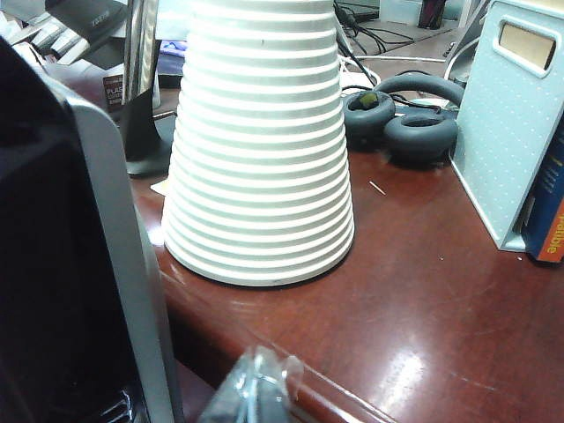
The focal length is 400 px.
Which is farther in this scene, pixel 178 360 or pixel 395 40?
pixel 395 40

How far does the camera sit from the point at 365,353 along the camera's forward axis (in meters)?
0.253

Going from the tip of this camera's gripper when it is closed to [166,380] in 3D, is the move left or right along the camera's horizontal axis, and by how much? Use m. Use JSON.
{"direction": "left", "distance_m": 0.058}

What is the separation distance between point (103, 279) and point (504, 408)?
224 millimetres

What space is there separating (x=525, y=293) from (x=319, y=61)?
232 mm

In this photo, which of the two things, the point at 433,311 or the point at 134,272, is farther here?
the point at 433,311

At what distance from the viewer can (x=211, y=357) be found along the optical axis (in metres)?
0.266

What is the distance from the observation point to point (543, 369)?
250 mm

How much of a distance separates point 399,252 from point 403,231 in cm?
3.3

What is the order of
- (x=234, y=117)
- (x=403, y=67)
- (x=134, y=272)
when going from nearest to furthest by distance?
(x=134, y=272), (x=234, y=117), (x=403, y=67)

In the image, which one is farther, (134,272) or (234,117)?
(234,117)

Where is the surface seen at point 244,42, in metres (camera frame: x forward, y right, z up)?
(0.237, -0.026, 0.100)

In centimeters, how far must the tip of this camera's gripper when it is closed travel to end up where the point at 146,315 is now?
11.4

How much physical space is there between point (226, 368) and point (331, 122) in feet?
0.588

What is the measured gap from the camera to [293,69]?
24.7 centimetres

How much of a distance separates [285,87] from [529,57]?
22.8 cm

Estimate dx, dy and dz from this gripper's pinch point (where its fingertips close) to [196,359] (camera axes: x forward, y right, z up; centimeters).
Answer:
(18.0, -5.4, -6.3)

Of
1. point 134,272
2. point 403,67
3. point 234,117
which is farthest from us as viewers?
point 403,67

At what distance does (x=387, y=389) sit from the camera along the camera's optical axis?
233mm

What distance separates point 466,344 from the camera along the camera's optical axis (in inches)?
10.39

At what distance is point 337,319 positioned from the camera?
0.905 ft

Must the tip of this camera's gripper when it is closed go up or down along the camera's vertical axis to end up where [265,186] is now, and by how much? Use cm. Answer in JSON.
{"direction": "up", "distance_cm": 5.5}

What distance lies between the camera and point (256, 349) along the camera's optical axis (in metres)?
0.251

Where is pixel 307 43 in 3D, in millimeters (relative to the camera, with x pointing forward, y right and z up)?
(246, 11, 104)

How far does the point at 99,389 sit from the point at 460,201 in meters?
0.364

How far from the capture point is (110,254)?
166 millimetres

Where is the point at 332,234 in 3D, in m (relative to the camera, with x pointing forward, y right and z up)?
(0.306, 0.033, -0.017)
